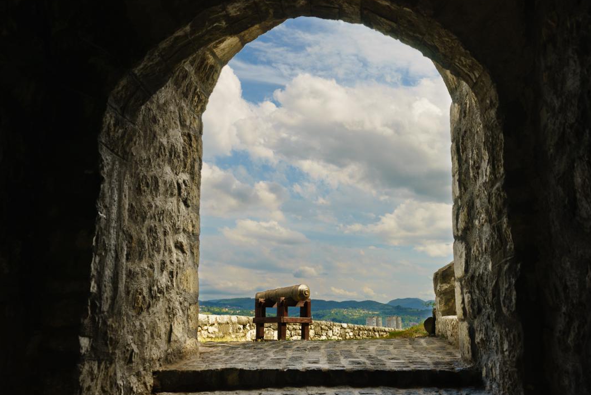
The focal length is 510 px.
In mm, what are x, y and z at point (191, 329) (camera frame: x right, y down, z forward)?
(-832, 1061, 4117)

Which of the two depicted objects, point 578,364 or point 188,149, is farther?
point 188,149

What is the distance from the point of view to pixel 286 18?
271 cm

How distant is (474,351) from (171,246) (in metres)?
2.27

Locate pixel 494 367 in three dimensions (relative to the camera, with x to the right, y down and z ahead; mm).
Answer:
(1169, 996, 2973)

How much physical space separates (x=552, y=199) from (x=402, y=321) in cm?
2213

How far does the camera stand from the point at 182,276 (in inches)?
159

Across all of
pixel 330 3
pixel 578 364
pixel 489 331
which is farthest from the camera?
pixel 489 331

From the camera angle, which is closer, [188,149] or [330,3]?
[330,3]

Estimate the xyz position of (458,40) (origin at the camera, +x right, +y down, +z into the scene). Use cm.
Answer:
(73, -70, 230)

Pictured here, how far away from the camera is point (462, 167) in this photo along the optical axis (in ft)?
13.2

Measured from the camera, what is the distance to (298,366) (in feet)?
11.6

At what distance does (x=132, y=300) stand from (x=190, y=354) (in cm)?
113

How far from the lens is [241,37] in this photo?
427 cm

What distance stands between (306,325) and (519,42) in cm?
724

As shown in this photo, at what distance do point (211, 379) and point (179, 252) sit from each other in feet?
3.40

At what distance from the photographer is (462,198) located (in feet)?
13.1

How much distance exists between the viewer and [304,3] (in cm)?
258

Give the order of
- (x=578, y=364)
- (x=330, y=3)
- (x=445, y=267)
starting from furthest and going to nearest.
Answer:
(x=445, y=267) > (x=330, y=3) > (x=578, y=364)

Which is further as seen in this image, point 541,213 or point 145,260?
point 145,260

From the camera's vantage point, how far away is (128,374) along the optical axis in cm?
300

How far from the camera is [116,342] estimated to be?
101 inches

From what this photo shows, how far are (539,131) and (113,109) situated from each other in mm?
1969
